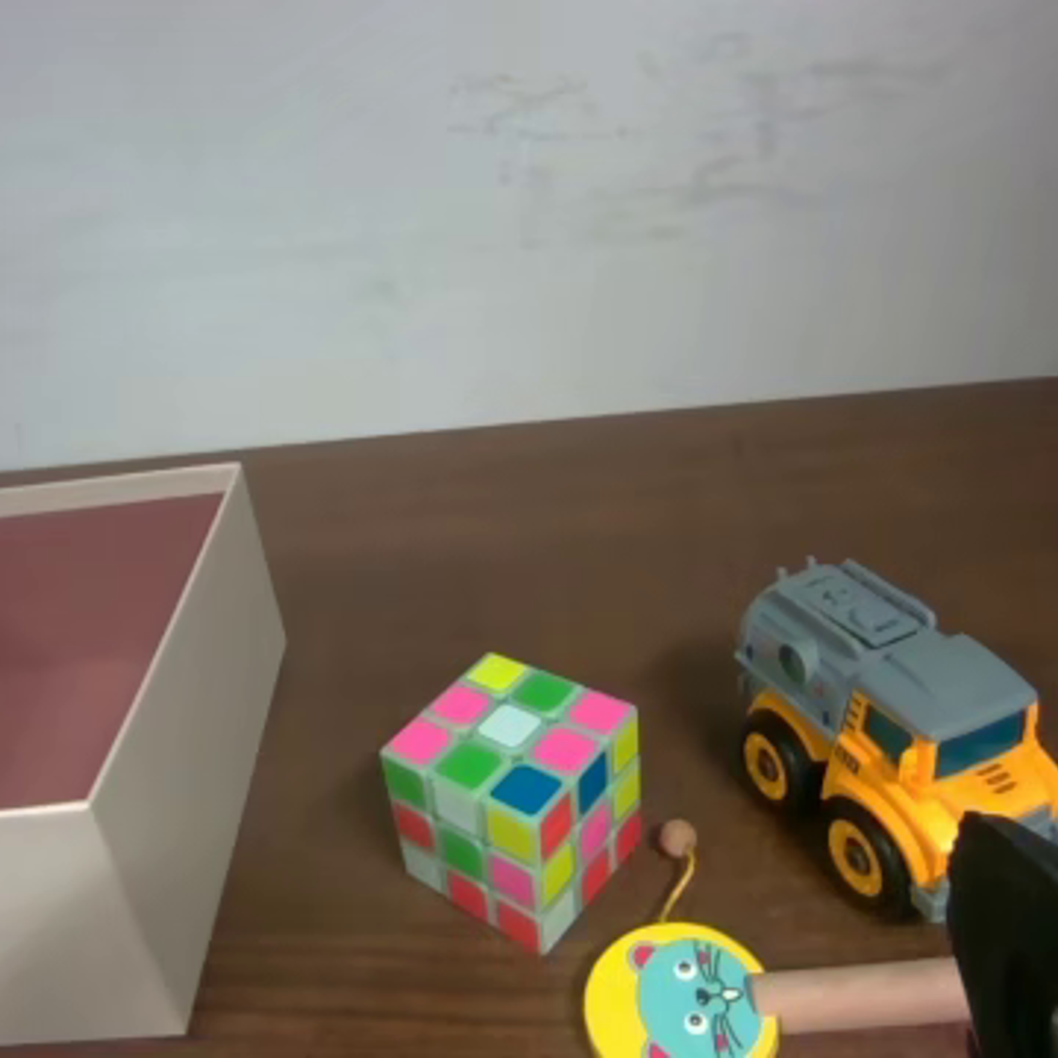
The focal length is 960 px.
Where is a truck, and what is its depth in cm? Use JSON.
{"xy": [900, 721], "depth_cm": 25.7}
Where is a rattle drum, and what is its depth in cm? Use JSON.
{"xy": [683, 994], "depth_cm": 25.3}
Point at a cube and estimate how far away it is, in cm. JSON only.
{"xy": [515, 797], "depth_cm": 26.0}
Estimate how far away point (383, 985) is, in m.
0.278
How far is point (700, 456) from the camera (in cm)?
55.0
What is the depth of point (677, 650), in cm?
39.7
